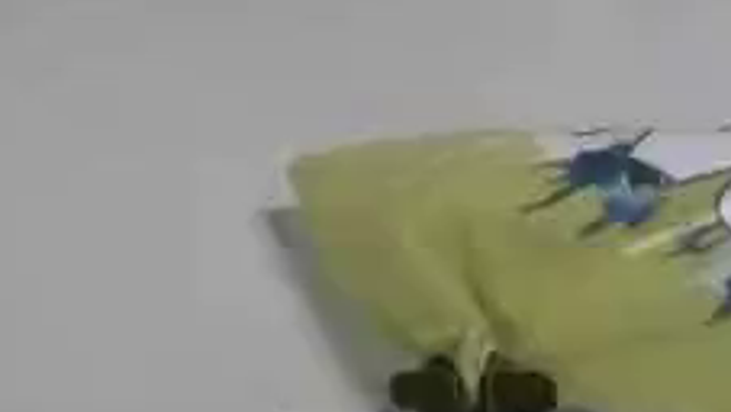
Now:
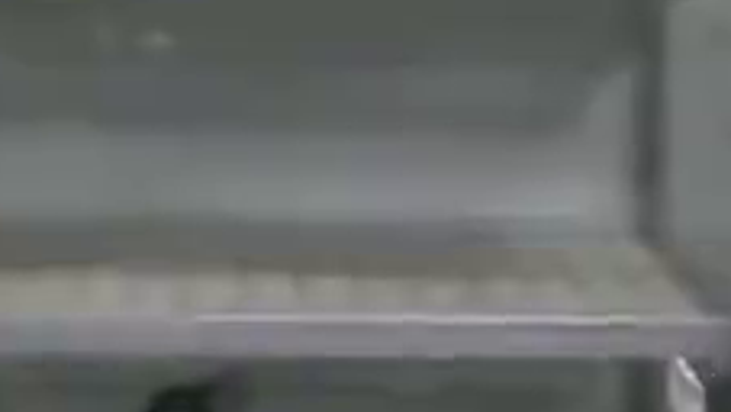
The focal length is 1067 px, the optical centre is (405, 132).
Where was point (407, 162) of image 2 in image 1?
out of view
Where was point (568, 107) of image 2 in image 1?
out of view
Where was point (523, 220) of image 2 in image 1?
out of view
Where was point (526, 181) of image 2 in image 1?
out of view
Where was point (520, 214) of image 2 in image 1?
out of view
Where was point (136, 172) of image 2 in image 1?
out of view
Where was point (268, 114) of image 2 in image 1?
out of view
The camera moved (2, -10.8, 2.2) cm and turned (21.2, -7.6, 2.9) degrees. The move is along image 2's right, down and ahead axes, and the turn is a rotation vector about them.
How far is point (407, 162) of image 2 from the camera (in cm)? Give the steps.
Match in image 1: out of view, so can't triangulate
Estimated depth ≈ 136.8 cm
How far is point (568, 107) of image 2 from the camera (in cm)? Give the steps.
Match in image 1: out of view, so can't triangulate
Estimated depth ≈ 137.3 cm
